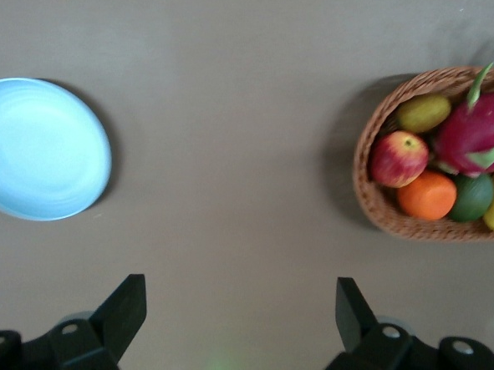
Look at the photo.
* **claw alignment to the light blue plate near (50,142):** left 0.28 metres / up 0.08 metres
* **gripper advance to level with the apple near (399,154):** 0.26 metres
* **the dragon fruit near (481,139) L-R distance from jaws:** right 0.28 metres
* **the apple near (399,154) lateral displacement relative to the gripper:** right 0.19 metres
* **gripper-frame in-plane gripper move to the yellow fruit near (423,111):** right 0.22 metres / up 0.12 metres
